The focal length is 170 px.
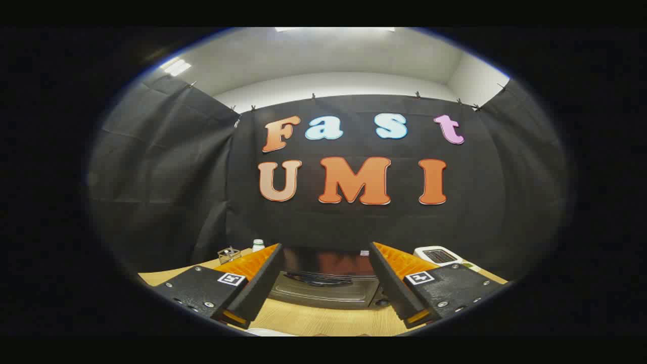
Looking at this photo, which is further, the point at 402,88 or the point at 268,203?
the point at 402,88

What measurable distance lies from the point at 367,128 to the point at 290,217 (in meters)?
0.690

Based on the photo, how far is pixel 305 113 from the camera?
3.019ft

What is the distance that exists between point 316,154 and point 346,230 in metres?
0.480

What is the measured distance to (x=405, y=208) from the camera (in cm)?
73.3

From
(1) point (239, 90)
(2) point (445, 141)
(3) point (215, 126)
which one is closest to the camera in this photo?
(2) point (445, 141)

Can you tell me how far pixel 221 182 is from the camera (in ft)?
3.326

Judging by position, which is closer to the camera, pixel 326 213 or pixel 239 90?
pixel 326 213

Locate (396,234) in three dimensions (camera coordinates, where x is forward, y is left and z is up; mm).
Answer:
(731, -331, -255)

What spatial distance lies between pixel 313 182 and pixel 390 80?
1.447 meters

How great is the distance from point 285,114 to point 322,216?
778mm

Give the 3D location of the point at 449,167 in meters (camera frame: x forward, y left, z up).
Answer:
(0.691, -0.632, 0.127)

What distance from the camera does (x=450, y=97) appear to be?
1.111 metres

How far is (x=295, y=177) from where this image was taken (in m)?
0.889

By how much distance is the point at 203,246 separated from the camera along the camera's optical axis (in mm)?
838

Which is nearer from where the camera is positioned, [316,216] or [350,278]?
[350,278]

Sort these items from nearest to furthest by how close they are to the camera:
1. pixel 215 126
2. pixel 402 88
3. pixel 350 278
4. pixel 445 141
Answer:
pixel 350 278
pixel 445 141
pixel 215 126
pixel 402 88

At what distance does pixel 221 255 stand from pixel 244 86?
2.181m

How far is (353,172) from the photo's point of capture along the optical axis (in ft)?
2.670

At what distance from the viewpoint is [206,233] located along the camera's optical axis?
0.880m

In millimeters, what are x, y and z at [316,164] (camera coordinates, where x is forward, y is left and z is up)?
(866, 63, 150)

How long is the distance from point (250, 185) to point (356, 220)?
69.0 centimetres

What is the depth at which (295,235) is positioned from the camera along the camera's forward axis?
33.95 inches
